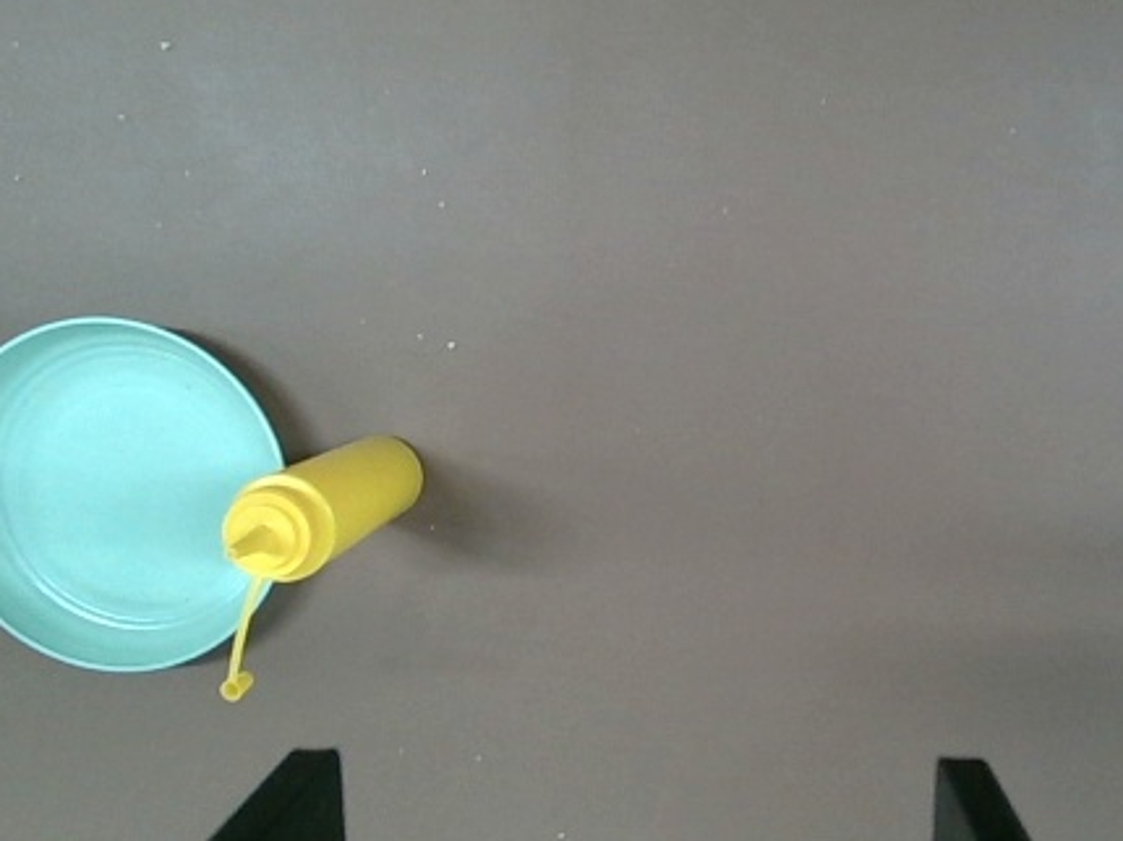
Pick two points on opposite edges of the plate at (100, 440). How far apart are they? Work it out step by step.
True size ≈ 19.6 cm
Edges: (53, 656), (143, 326)
Apparent size = √((143 − 53)² + (656 − 326)²) = 342 px
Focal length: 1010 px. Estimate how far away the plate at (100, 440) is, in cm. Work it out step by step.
Depth = focal length × true size ÷ apparent size = 1010 × 19.6 ÷ 342 = 57.9 cm
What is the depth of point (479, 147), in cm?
54.9
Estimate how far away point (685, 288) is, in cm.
55.5
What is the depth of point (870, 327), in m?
0.555
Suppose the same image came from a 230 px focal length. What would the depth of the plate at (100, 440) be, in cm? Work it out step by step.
Depth = focal length × true size ÷ apparent size = 230 × 19.6 ÷ 342 = 13.2 cm
